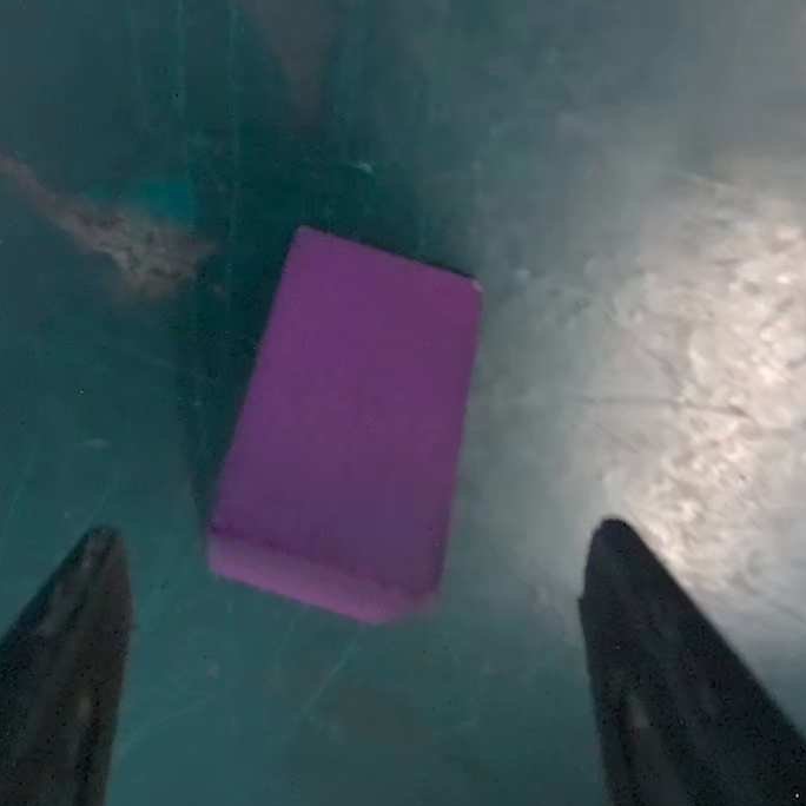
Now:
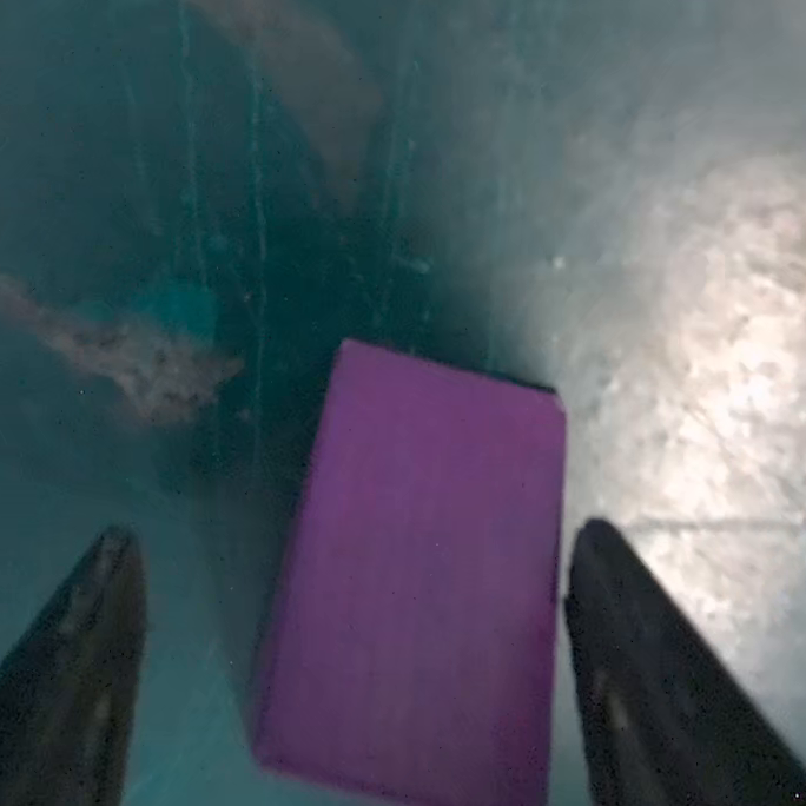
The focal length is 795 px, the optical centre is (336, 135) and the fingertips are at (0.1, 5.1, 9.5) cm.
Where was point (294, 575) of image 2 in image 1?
[248, 421]
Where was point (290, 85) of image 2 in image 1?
[261, 13]
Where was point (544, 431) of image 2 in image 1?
[461, 309]
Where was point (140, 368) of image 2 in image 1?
[133, 247]
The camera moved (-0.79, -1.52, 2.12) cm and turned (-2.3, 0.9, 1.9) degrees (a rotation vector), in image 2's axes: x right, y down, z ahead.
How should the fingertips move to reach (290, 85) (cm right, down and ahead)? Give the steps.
Same point in image 1: (261, 13)
Lens distortion: small
With the camera's turn undone = (261, 13) rotated by (2.3, -0.9, -1.9) degrees = (243, -17)
Disparity in y = -17 - 85 = -102 px
Pixels from centre = -17 - 135 = -152 px
Depth = (focal length * move down - pixels from centre * move ahead) / disparity = (795 * (-1.52) - (-152) * 2.12) / (-102) = (-1208.4 - (-322.24)) / (-102) = -886.16 / (-102) = 8.7 cm
Right of the camera = (x - centre x) * depth / focal length = (290 - 336) * 8.7 / 795 = -0.5 cm
Down from the camera = (y - centre y) * depth / focal length = (85 - 135) * 8.7 / 795 = -0.5 cm
Offset = (right, down, depth) - fingertips = (-0.5, -0.5, 8.7) - (0.1, 5.1, 9.5) = (-0.6, -5.6, -0.8) cm
Would closing now pinch that exact spot? no
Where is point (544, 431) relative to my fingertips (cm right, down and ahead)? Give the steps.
Same point in image 1: (461, 309)
Lens distortion: small
With the camera's turn undone = (461, 309) rotated by (2.3, -0.9, -1.9) degrees = (452, 271)
Disparity in y = 271 - 431 = -160 px
Pixels from centre = 271 - 135 = 136 px
Depth = (focal length * move down - pixels from centre * move ahead) / disparity = (795 * (-1.52) - 136 * 2.12) / (-160) = (-1208.4 - 288.32) / (-160) = -1496.72 / (-160) = 9.4 cm
Right of the camera: about 2.5 cm
Down from the camera: about 3.3 cm
Offset = (right, down, depth) - fingertips = (2.5, 3.3, 9.4) - (0.1, 5.1, 9.5) = (2.4, -1.8, -0.1) cm
Would closing now pinch that exact spot? maybe
